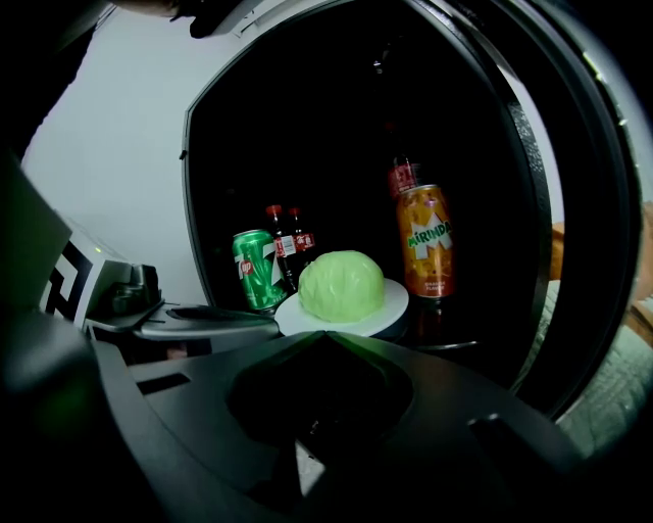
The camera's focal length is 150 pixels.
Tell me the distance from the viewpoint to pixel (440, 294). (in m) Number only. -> 0.136
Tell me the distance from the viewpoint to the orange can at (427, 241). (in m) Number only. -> 0.135
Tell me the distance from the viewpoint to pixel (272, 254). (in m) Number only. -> 0.219
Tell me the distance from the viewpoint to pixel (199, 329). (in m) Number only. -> 0.080
